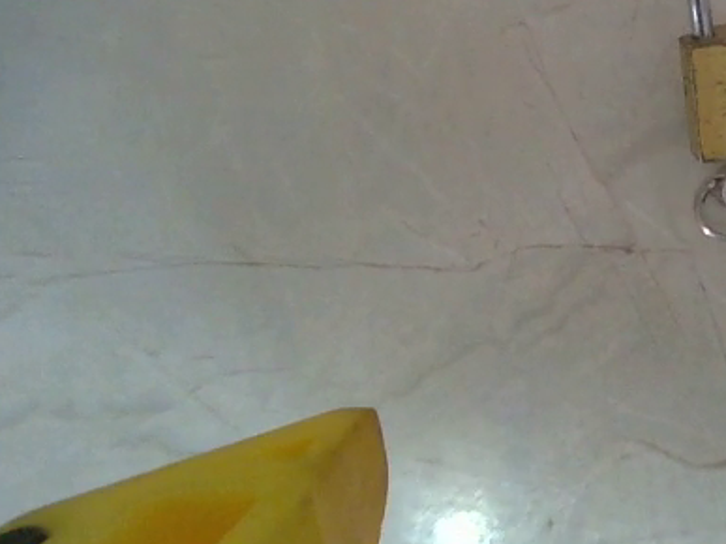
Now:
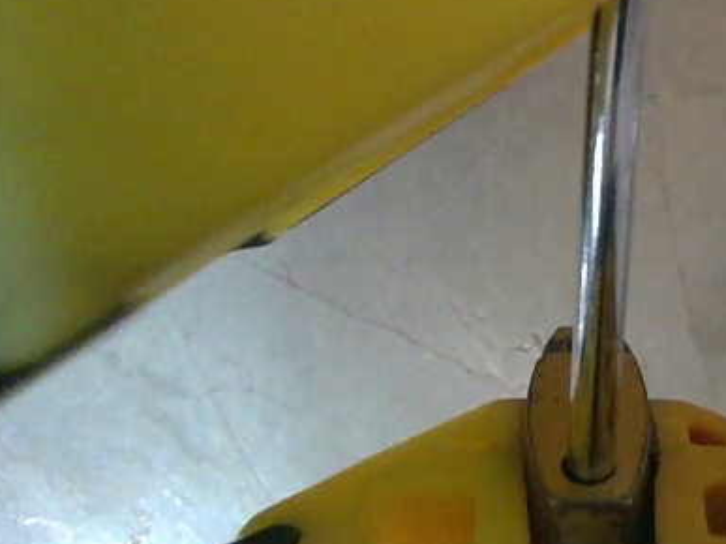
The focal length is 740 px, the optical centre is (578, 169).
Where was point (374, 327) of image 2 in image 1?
[342, 269]
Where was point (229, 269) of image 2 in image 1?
[185, 276]
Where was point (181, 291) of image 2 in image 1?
[135, 316]
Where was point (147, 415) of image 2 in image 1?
[124, 445]
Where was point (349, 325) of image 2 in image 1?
[319, 276]
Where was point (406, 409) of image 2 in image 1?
[388, 323]
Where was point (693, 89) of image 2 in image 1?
[548, 8]
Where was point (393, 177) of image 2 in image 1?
[328, 144]
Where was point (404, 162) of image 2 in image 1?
[334, 129]
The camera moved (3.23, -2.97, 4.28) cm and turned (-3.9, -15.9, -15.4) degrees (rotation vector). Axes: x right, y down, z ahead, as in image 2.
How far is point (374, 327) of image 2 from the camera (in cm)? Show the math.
In image 1: (342, 269)
Lens distortion: small
With the camera's turn undone = (342, 269) rotated by (3.9, 15.9, 15.4) degrees = (543, 179)
Parallax in x = 543 − 374 = 169 px
Pixels from centre = 543 − 578 = -35 px
Depth = (focal length × move right − pixels from centre × move ahead) ÷ parallax = (740 × 3.23 − (-35) × 4.28) ÷ 169 = (2390.2 − (-149.8)) ÷ 169 = 2540 ÷ 169 = 15.0 cm
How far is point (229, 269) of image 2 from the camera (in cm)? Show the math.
In image 1: (185, 276)
Lens distortion: small
With the camera's turn undone = (185, 276) rotated by (3.9, 15.9, 15.4) degrees = (413, 146)
Parallax in x = 413 − 229 = 184 px
Pixels from centre = 413 − 578 = -165 px
Depth = (focal length × move right − pixels from centre × move ahead) ÷ parallax = (740 × 3.23 − (-165) × 4.28) ÷ 184 = (2390.2 − (-706.2)) ÷ 184 = 3096.4 ÷ 184 = 16.8 cm
